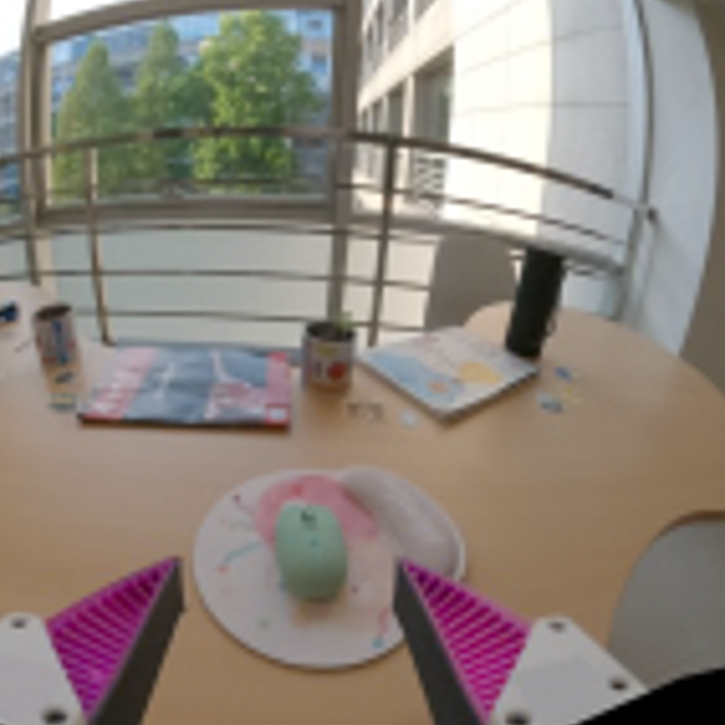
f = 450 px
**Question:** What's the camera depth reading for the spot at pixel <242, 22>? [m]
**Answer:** 1.45 m

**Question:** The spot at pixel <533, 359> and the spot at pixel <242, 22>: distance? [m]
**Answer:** 1.77 m

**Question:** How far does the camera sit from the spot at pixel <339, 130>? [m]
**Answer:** 1.67 m

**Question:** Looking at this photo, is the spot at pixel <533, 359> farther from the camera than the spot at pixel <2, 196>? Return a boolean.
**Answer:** false

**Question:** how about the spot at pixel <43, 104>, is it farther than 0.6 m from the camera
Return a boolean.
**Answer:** true

